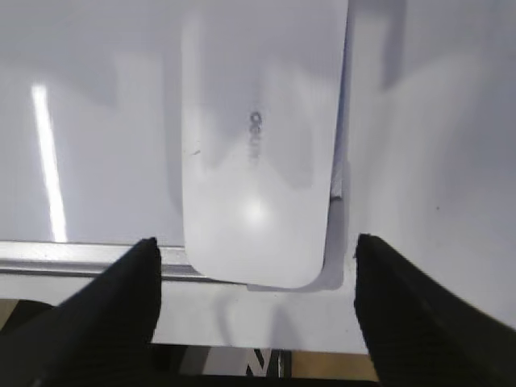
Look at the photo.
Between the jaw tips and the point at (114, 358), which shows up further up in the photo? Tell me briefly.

In the photo, the jaw tips appear further up.

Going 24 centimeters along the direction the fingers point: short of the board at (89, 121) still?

no

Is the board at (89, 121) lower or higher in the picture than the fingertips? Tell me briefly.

The board at (89, 121) is higher in the picture.

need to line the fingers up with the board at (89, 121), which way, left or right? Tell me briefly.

Aligning the TCP with the board at (89, 121) requires a shift to the left.

